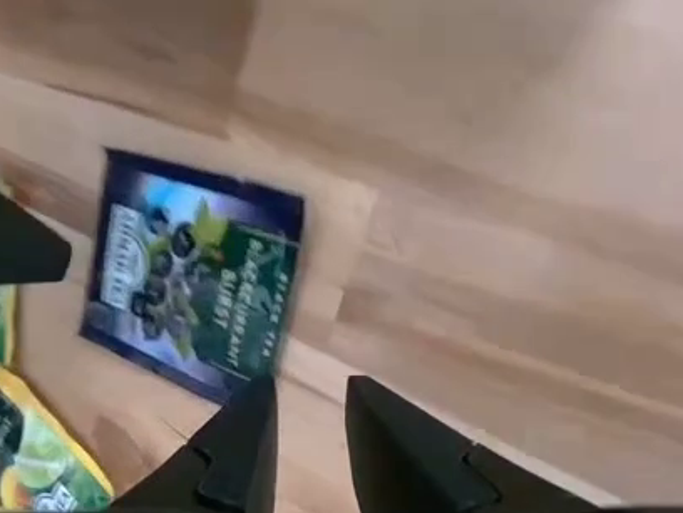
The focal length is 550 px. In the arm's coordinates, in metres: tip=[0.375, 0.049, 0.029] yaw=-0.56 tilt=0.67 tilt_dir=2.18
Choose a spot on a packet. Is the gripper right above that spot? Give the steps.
Packet: at (29, 470)
Spot straight below the gripper: (384, 366)
Offset right in the image: about -0.137 m
Offset up in the image: about -0.058 m
Image right, in the arm's axes = (cos(yaw), sin(yaw)) = (cos(-0.56), sin(-0.56)) = (0.847, -0.531)
Image up, in the arm's axes = (-sin(yaw), cos(yaw)) = (0.531, 0.847)
Move = offset right * image right + offset up * image up = -0.137 * (0.847, -0.531) + (-0.058) * (0.531, 0.847) = (-0.147, 0.024) m
Target = tip + move = (0.375, 0.049) + (-0.147, 0.024) = (0.228, 0.073) m
Length of the move = sqrt((-0.147)^2 + 0.024^2) = 0.149 m
Lined up (within 0.02 m)? 0.149 >= 0.02, so no
